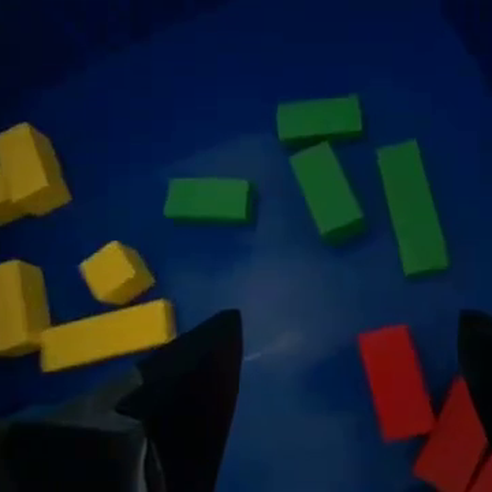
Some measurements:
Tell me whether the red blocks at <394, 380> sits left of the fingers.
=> No.
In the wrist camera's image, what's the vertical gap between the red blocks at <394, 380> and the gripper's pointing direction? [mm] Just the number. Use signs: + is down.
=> +108
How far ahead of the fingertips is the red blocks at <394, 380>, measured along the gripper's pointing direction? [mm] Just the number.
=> 119
